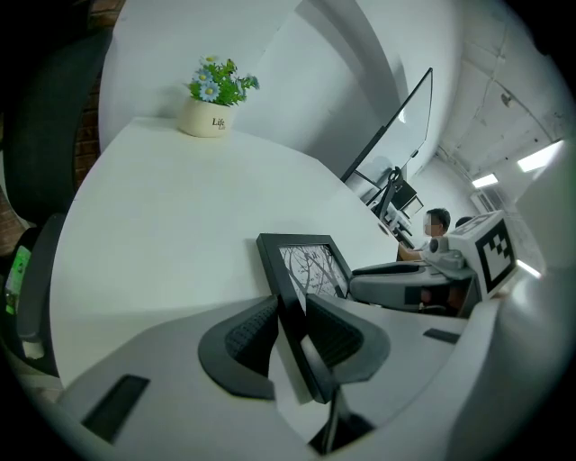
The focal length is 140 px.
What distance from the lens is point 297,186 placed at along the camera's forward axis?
0.958 feet

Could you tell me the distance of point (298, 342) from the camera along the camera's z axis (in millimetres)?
94

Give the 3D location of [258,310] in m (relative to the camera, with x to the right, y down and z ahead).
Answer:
(-0.020, 0.050, 0.077)

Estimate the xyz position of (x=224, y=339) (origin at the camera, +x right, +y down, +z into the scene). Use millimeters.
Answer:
(-29, 49, 47)

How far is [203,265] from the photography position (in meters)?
0.095

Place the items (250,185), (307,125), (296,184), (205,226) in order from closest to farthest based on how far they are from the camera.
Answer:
(205,226), (250,185), (296,184), (307,125)

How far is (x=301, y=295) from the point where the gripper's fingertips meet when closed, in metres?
0.013

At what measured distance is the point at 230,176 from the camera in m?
0.192

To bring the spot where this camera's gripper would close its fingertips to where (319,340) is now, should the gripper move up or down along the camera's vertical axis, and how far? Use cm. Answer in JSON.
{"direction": "down", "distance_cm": 2.5}

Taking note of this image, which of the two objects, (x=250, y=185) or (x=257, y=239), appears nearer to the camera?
(x=257, y=239)

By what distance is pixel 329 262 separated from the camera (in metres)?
0.161

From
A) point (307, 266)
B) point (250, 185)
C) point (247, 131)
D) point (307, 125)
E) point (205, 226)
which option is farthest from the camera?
point (307, 125)

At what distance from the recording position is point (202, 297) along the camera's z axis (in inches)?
3.13

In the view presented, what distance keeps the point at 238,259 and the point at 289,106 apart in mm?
765

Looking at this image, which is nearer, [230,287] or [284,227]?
[230,287]

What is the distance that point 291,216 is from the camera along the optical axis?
7.95 inches

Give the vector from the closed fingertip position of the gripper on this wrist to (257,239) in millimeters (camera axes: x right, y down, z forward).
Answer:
(-41, -43, 25)

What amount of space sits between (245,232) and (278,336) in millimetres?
103

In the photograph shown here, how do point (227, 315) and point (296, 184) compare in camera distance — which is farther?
point (296, 184)

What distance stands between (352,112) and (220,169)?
1034 mm

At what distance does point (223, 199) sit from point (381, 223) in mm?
600

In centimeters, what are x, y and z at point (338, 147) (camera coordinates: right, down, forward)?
(37.9, -65.1, 93.9)

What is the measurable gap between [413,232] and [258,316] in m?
4.273

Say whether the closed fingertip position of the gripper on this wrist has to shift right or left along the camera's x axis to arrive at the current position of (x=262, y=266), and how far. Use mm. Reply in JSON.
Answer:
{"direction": "left", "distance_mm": 34}

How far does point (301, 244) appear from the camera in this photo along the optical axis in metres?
0.154

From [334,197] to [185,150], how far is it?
0.368m

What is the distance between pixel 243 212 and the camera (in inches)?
6.17
